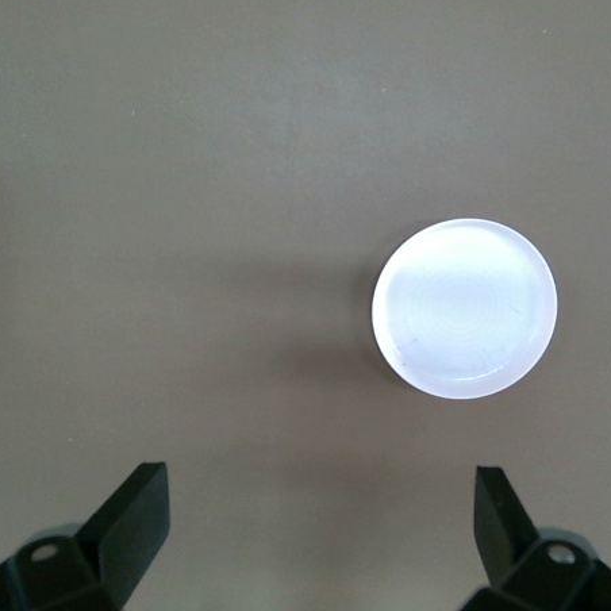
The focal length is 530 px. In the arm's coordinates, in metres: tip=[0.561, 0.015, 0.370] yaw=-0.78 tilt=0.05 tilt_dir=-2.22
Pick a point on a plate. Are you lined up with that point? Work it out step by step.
Plate: pixel (464, 296)
Where the gripper would land: (345, 287)
Gap right in the image ~ 0.122 m
Gap up in the image ~ -0.011 m
Image right, in the arm's axes = (cos(yaw), sin(yaw)) = (cos(-0.78), sin(-0.78)) = (0.711, -0.703)
Image up, in the arm's axes = (-sin(yaw), cos(yaw)) = (0.703, 0.711)
Move = gap right * image right + gap up * image up = 0.122 * (0.711, -0.703) + (-0.011) * (0.703, 0.711) = (0.079, -0.094) m
Goal = tip + move = (0.561, 0.015) + (0.079, -0.094) = (0.640, -0.079) m
Distance to move = sqrt(0.079**2 + (-0.094)**2) = 0.123 m
Lined up (within 0.02 m)? 0.123 >= 0.02, so no
